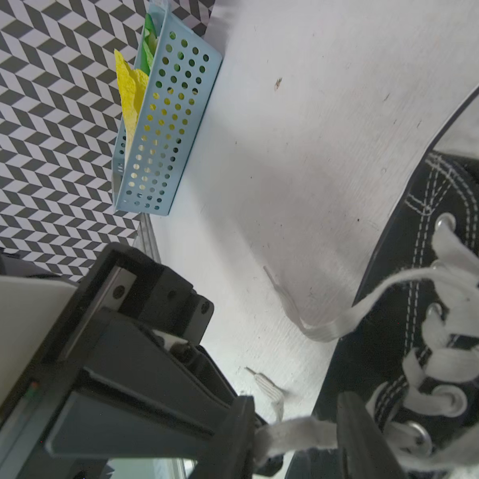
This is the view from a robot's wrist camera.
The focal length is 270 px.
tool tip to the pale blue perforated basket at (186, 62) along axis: 35.5 centimeters
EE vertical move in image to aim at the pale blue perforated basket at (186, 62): up
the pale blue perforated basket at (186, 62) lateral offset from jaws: left: 11.9 centimeters
